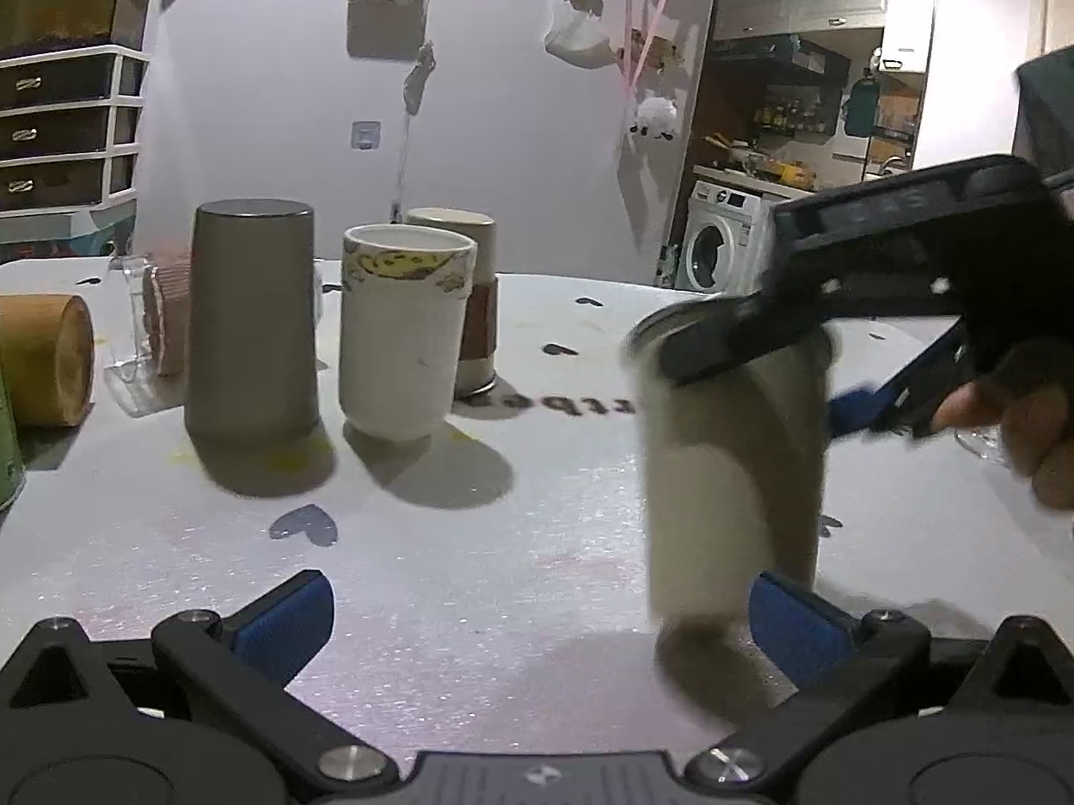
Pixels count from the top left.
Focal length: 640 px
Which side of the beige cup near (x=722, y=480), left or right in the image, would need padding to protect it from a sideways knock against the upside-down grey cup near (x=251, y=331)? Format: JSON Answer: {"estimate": "left"}
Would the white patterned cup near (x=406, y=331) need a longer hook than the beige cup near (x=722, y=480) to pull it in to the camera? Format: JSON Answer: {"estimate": "yes"}
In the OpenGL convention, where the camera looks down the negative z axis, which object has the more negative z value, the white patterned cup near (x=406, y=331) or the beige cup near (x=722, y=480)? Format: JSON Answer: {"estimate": "the white patterned cup"}
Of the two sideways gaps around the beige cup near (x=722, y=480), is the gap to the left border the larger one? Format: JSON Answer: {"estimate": "yes"}
